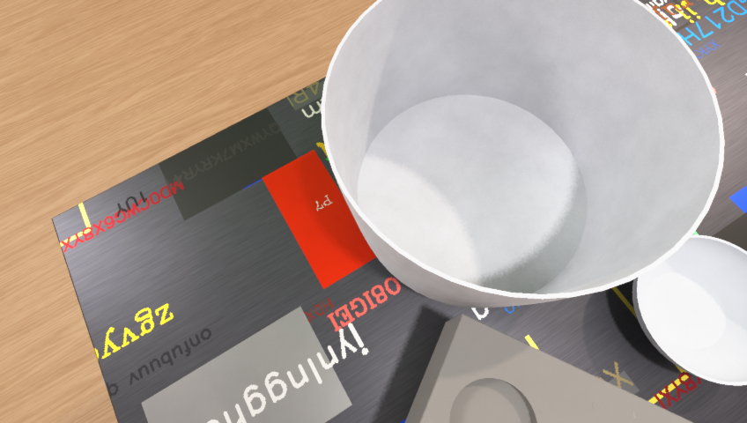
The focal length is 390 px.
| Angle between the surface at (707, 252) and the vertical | 35° |
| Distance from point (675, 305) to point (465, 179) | 0.162 meters |
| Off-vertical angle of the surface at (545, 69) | 4° |
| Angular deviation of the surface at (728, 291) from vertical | 52° |
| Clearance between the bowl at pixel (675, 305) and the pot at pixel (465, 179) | 0.027 meters |
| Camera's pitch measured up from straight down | 20° |
